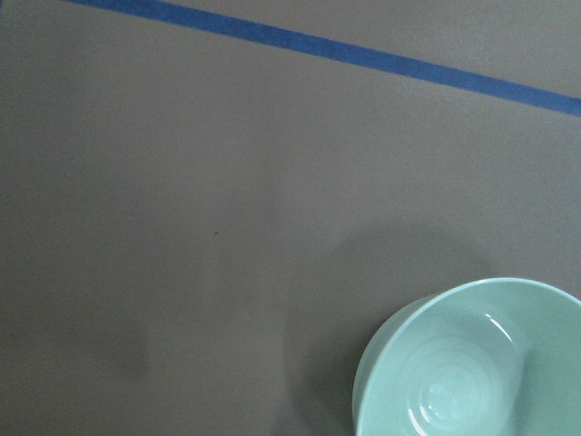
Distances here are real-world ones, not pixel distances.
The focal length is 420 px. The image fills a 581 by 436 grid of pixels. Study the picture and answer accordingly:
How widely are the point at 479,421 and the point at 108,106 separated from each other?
0.752ft

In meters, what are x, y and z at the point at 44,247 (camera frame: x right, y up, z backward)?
(-0.108, -0.012, -0.184)

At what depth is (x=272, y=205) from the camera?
0.653 ft

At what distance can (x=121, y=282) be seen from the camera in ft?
0.615

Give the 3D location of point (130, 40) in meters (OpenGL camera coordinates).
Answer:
(-0.075, 0.084, -0.196)

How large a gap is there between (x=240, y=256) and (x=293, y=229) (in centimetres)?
2.8

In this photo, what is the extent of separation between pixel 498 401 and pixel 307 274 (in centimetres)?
11.2

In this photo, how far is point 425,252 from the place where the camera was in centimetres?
20.7

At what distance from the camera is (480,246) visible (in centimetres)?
21.1

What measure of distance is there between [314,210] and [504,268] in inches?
3.97

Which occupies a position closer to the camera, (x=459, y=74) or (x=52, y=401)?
(x=52, y=401)

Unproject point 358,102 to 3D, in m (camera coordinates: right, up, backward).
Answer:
(0.033, 0.058, -0.208)

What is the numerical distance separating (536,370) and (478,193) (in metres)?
0.087

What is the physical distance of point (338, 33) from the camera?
0.210 meters

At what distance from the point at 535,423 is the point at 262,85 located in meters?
0.206

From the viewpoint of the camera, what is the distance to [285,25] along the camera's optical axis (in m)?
0.206

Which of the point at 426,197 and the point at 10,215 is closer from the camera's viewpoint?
the point at 10,215

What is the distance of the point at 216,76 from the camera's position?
0.656ft

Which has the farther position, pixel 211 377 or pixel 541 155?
pixel 541 155

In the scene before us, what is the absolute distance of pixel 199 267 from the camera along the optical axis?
192 mm

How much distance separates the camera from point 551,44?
225 mm
